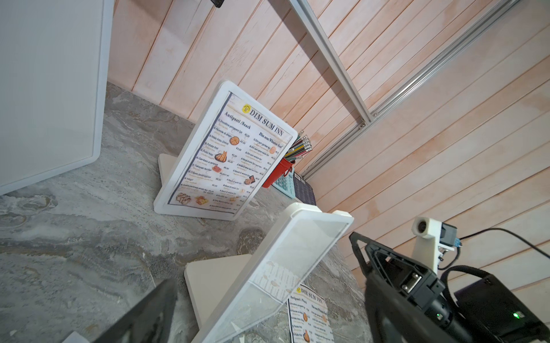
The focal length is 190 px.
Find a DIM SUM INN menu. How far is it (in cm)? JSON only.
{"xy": [243, 144], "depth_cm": 30.5}
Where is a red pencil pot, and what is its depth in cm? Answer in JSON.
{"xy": [283, 168], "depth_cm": 56.6}
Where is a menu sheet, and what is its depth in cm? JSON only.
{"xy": [308, 310], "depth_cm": 40.4}
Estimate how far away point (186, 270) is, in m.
0.28
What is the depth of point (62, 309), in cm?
18.1
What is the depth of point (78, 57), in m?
0.20
